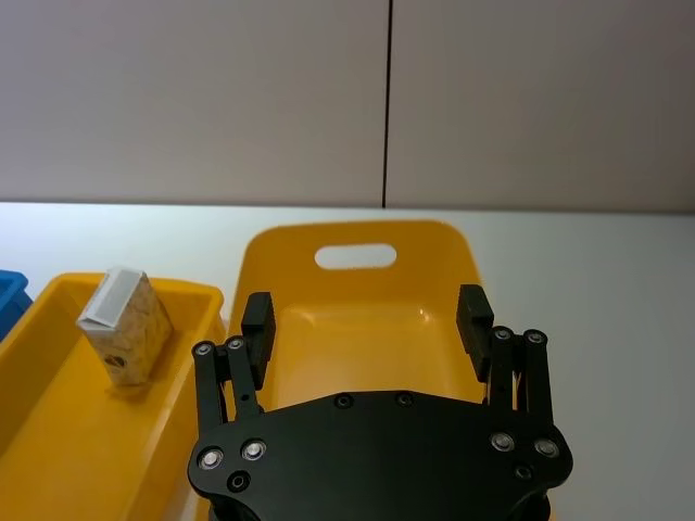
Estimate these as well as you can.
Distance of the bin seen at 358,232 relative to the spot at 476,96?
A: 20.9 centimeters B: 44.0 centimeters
A
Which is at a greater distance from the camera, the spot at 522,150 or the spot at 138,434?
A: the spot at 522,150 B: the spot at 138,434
A
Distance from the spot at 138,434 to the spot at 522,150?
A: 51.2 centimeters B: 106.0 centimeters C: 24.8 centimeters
A
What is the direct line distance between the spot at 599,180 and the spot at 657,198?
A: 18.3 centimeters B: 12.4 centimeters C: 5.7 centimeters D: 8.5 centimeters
D
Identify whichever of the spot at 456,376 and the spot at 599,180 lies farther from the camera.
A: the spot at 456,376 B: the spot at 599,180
B
